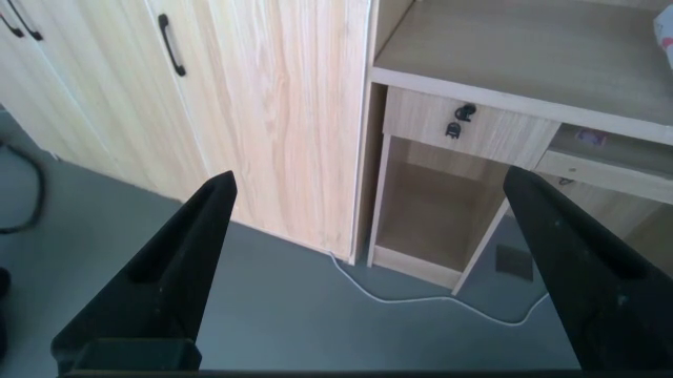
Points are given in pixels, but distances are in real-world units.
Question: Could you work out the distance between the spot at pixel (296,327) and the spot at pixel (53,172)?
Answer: 94.6 centimeters

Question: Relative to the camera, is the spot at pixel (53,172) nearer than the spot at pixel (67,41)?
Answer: no

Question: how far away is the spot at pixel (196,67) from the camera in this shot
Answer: 64.7 centimeters

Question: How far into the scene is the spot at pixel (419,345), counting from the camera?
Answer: 86.2 centimeters

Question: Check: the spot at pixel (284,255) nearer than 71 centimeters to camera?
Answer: no

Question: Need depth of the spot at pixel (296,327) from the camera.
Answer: 87.8 centimeters

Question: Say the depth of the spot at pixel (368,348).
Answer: 85.5 centimeters

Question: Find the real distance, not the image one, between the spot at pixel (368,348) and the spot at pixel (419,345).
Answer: 12.6 centimeters

